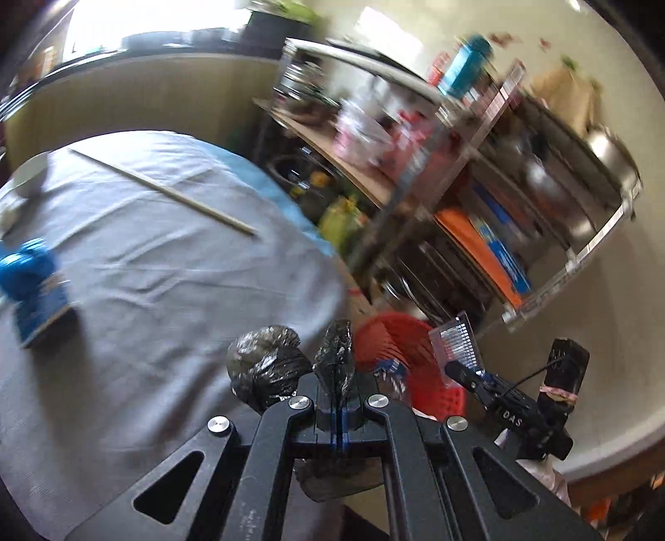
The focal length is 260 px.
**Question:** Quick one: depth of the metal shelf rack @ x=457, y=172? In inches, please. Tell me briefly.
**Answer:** 18.1 inches or so.

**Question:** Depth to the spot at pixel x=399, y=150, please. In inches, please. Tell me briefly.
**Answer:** About 22.7 inches from the camera.

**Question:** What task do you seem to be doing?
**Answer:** Probably handling items on the table

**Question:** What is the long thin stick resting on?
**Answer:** The stick is resting on the grey cloth covering the table.

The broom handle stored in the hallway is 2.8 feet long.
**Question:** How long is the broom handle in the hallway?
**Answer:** The broom handle in the hallway is 2.8 feet long.

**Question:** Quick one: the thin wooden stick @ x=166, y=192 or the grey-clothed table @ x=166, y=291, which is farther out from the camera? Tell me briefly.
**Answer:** The thin wooden stick.

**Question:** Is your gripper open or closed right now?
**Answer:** It looks mostly closed, with the black plastic-covered tips close together.

